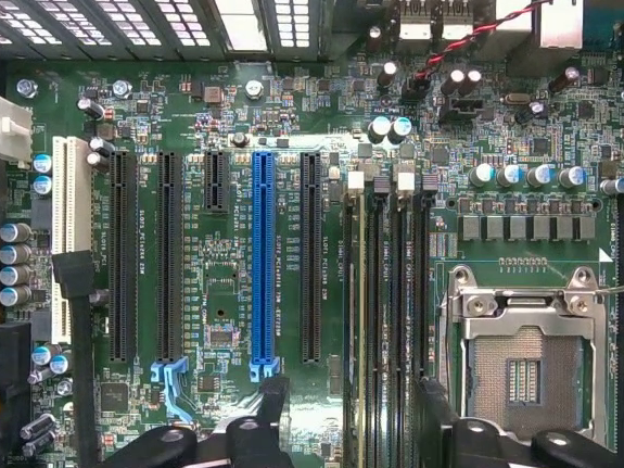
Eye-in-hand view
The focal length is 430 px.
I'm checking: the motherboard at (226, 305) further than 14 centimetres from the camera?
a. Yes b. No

a.

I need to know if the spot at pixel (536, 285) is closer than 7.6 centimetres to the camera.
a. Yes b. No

b.

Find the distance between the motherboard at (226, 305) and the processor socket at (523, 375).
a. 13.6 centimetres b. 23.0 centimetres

a.

